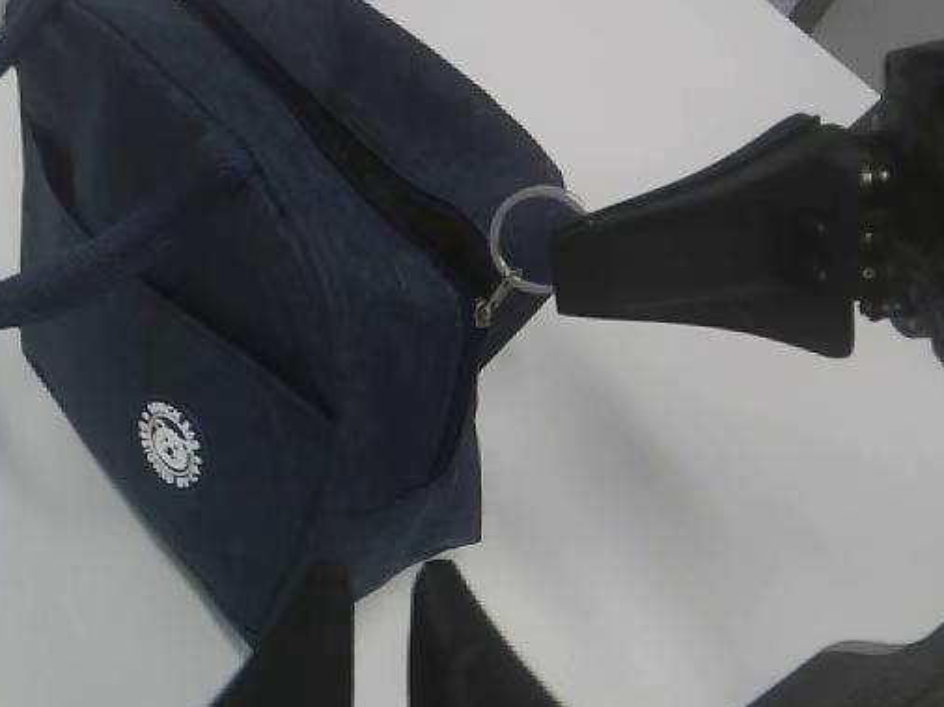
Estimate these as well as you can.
> After going 6 in forward, am I still short of the round white logo?
yes
> Determine if the bag @ [260, 304] is positioned left of the end effector.
yes
> L/R offset to the round white logo from the tips?
3.1 in left
> How far does the hand have to reach forward to get level with the bag @ [260, 304]?
approximately 6.8 in
